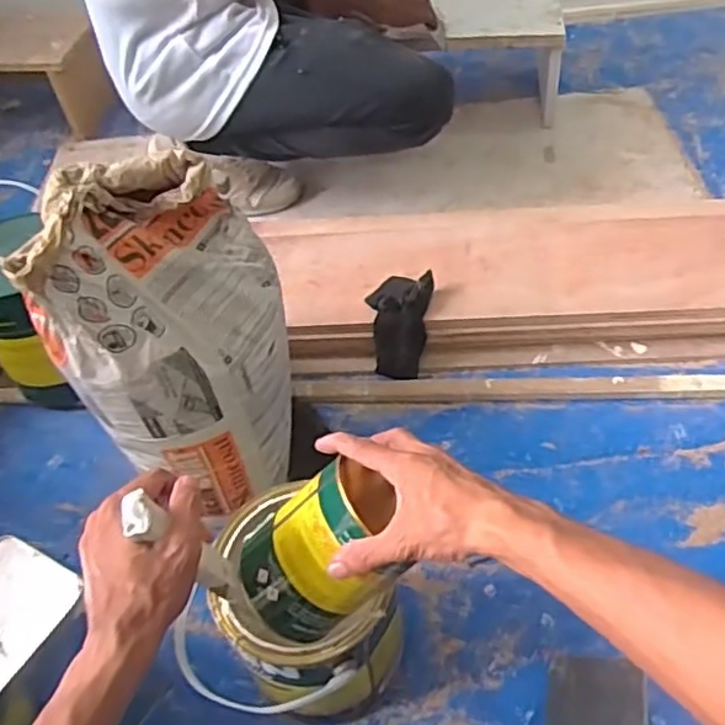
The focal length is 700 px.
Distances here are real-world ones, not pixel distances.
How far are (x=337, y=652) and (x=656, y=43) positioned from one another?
4.804 ft

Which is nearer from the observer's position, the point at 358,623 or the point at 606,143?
the point at 358,623

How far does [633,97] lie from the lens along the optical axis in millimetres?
1379

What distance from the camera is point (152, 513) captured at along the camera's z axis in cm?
48.5

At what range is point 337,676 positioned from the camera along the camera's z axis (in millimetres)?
597

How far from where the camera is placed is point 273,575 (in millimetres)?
567

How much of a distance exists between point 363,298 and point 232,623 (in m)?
0.512

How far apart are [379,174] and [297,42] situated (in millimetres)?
326

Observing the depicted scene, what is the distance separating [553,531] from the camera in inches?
16.81

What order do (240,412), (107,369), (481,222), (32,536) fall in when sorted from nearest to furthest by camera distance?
(107,369) → (240,412) → (32,536) → (481,222)

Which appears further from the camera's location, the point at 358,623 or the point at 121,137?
the point at 121,137

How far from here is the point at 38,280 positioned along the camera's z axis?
0.573 m

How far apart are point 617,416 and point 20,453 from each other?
78.9 centimetres

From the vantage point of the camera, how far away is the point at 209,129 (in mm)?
1042

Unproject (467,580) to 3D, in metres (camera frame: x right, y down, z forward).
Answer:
(0.118, 0.244, 0.797)

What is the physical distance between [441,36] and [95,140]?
712 mm

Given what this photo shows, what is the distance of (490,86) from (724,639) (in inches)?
54.23

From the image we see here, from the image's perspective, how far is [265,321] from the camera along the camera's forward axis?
29.80 inches

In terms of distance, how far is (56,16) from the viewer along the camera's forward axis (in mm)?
1428

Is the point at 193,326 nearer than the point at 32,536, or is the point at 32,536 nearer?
the point at 193,326

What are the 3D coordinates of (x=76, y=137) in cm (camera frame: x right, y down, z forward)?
(-57.1, -45.3, 142.1)

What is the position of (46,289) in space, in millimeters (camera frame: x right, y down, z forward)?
(-255, -60, 581)

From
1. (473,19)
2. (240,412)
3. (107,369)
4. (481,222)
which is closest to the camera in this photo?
(107,369)
